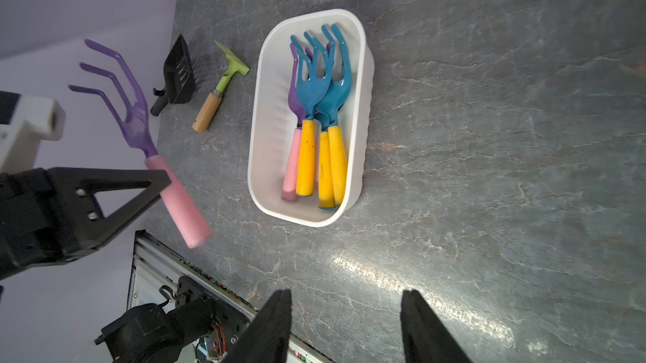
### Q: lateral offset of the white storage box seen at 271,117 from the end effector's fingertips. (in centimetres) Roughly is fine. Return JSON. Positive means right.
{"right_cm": -11}

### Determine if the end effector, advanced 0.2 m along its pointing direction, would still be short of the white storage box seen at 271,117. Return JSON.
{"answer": true}

